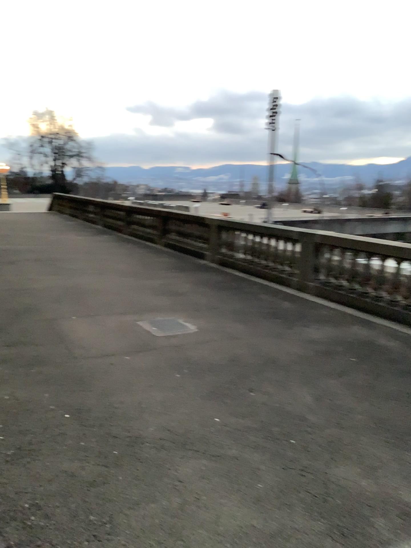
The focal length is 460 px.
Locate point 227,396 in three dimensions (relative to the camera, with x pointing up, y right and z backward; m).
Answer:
(-1.06, 0.18, -3.78)

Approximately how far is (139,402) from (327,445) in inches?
56.6

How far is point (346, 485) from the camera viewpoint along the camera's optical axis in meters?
2.71

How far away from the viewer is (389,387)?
163 inches

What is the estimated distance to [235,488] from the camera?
2.63 m

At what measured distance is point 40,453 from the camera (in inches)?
112

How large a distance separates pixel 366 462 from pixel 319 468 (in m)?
0.35

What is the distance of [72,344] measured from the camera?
4754mm

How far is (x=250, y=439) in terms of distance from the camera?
3.15 m

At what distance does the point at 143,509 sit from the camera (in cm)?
241

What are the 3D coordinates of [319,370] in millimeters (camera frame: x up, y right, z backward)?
(-993, 1109, -4422)

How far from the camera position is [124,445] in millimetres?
2977

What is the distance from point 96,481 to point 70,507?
0.23 metres

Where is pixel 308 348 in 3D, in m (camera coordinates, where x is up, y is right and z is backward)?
(-0.89, 1.13, -4.98)

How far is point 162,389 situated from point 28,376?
1.18 metres

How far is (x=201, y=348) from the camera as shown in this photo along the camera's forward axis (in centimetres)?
484
